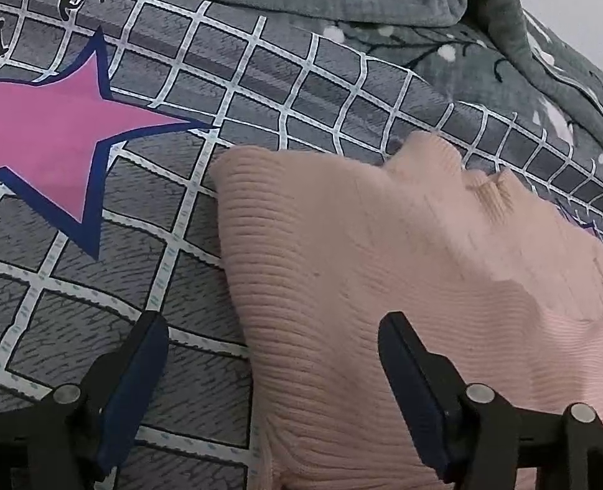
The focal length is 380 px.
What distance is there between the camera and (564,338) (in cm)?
17.6

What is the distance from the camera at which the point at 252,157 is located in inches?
6.32

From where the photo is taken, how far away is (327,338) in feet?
0.404

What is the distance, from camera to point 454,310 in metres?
0.167

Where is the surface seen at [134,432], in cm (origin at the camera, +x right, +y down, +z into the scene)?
(-4.0, 4.6, 7.9)

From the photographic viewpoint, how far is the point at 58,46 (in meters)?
0.201

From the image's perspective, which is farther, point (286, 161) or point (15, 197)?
point (286, 161)

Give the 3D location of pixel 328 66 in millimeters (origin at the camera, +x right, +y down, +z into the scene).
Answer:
(21, -129, 258)

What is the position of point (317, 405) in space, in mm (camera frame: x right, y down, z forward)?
(5, 48, 107)

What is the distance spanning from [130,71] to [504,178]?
311mm

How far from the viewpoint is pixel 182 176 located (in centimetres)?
17.6

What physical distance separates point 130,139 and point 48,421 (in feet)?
0.500

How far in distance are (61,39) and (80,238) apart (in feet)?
0.572

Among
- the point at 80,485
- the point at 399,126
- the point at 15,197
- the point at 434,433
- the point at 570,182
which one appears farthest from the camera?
the point at 570,182

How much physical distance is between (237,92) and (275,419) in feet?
0.724

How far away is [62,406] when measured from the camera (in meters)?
0.066

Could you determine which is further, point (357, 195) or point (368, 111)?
point (368, 111)

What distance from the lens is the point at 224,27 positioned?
0.228 meters

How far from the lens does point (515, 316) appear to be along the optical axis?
0.173 meters

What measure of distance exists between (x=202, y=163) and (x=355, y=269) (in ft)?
0.309

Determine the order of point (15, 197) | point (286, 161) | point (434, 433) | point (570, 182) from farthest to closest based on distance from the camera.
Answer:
point (570, 182) > point (286, 161) > point (15, 197) > point (434, 433)

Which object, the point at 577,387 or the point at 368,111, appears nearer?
the point at 577,387

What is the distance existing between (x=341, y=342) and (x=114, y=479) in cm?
8.3
